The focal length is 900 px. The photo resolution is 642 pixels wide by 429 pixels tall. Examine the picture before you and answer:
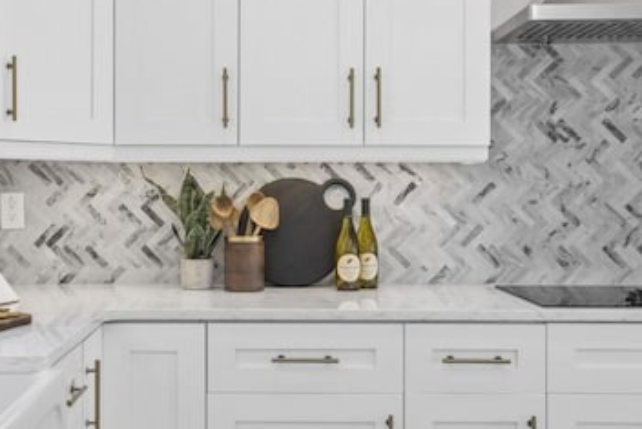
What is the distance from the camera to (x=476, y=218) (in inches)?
122

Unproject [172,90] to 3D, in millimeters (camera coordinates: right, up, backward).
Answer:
(-451, 377, -2710)

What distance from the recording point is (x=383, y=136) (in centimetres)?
275

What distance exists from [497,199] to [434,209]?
0.21 metres

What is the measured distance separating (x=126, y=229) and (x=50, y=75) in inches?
26.6

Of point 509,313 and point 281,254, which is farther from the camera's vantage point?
point 281,254

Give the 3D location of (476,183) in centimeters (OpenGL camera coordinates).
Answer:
(52, 11, -311)

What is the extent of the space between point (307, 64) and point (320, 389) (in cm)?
96

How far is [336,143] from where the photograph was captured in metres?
2.74

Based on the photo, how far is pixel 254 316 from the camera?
2.43 meters

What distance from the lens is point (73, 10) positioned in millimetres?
2590

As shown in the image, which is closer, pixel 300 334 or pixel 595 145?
pixel 300 334

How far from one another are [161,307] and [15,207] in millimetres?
837

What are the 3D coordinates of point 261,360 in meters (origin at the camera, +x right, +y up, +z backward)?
(-0.16, -0.39, -2.45)

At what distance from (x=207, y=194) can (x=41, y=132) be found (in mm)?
663

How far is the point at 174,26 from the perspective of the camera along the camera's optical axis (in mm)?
2694

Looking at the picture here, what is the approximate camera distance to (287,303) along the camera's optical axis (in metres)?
2.55

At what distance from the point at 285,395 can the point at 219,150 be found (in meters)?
0.77

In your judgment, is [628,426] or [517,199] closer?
[628,426]

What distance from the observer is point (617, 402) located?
2500mm

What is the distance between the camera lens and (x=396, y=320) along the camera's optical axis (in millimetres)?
2462
